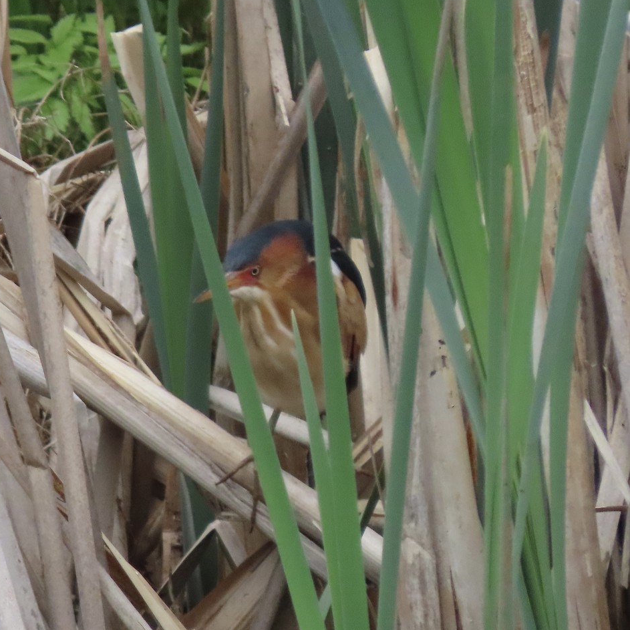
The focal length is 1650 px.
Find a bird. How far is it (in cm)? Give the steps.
Position in the image: (284, 293)
Edges: (274, 222), (321, 413)
Size in pixels = √((321 - 274)² + (413 - 222)²) = 197 px
True size ≈ 16.0 cm
Distance from the camera = focal length × true size / size in pixels = 1650 × 16.0 / 197 = 134.0 cm
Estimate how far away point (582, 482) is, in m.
0.921
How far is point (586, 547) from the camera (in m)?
0.917
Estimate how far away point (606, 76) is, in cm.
73.5
